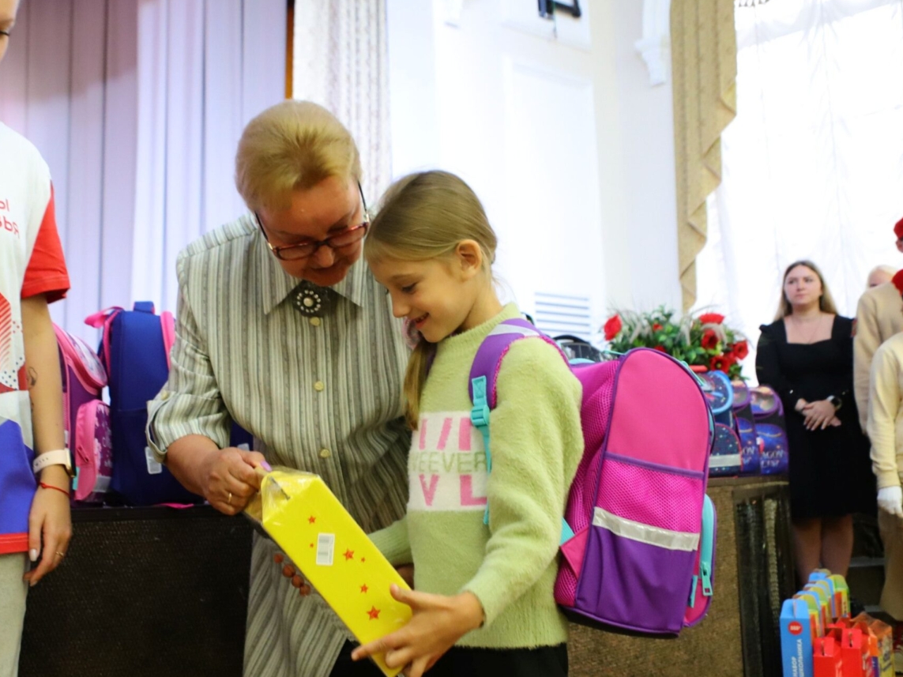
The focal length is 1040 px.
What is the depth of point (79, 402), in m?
1.979
